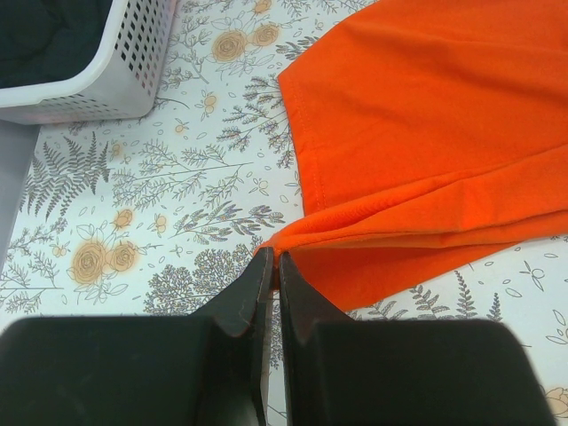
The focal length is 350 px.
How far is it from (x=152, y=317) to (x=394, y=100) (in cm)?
29.8

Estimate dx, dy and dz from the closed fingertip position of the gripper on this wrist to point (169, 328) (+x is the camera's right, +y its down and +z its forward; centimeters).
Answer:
(-0.9, -0.7, -11.6)

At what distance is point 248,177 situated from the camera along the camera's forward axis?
0.32 m

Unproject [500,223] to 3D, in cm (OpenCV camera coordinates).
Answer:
(14.6, 0.5, 22.4)

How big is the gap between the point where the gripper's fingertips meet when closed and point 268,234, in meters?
0.15

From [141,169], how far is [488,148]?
0.31 m

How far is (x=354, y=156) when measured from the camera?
11.38 inches

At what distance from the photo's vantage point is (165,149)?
35.3 cm

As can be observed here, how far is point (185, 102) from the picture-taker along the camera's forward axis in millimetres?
362

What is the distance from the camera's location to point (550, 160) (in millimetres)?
231

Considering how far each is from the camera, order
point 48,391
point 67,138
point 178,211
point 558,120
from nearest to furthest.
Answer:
point 48,391, point 558,120, point 178,211, point 67,138

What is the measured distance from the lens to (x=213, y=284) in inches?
11.80

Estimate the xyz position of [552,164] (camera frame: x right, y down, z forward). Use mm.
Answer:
(185, -35, 230)

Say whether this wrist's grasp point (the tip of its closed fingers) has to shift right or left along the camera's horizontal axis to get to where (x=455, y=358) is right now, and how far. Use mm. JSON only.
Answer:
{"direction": "right", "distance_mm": 18}

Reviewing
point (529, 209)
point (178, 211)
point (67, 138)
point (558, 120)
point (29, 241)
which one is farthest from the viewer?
point (67, 138)

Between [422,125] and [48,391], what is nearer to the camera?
[48,391]

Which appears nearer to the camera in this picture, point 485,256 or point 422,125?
point 485,256

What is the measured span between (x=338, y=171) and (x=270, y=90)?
4.36 inches

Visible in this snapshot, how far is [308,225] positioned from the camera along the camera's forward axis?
0.23 meters

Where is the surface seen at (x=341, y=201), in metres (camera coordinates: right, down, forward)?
(0.052, -0.012, 0.282)

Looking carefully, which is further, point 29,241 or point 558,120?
point 29,241

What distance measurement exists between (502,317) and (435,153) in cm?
12.6

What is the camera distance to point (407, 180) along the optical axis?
271mm

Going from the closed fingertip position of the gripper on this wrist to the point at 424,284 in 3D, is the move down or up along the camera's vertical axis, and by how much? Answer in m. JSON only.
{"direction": "down", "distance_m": 0.031}

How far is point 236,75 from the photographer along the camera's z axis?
0.35 meters

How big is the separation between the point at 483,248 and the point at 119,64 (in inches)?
12.57

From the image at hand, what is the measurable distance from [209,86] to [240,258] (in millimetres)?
184
